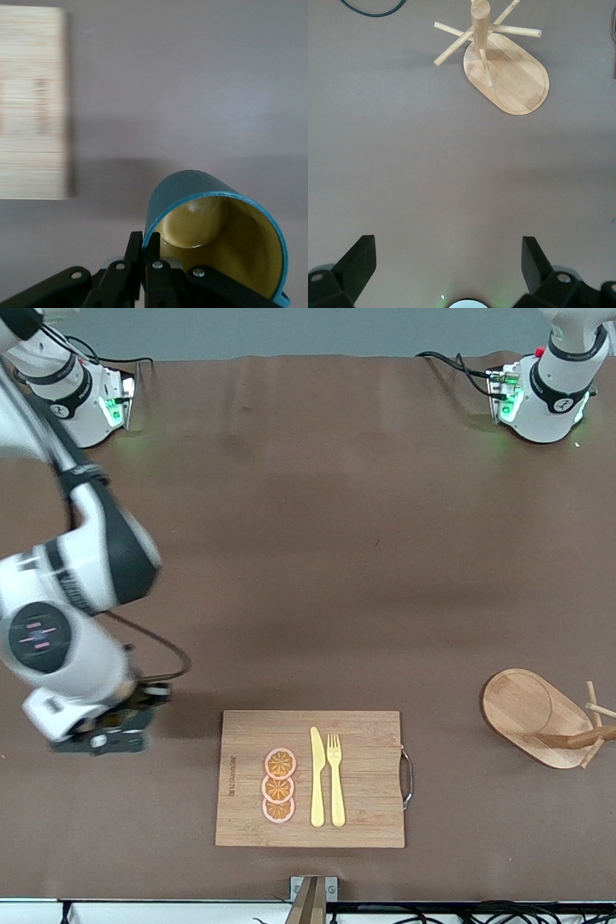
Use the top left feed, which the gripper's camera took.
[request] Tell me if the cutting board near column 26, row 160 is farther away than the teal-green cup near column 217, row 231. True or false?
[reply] true
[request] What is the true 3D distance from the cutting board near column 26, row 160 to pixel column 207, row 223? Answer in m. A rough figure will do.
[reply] Roughly 0.24 m in a straight line.
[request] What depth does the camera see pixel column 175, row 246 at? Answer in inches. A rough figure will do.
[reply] Close to 8 in.
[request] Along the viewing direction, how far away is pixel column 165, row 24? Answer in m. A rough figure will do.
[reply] About 0.31 m from the camera.
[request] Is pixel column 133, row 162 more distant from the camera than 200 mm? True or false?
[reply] true
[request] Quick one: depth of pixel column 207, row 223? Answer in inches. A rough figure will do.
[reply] Its depth is about 8 in.
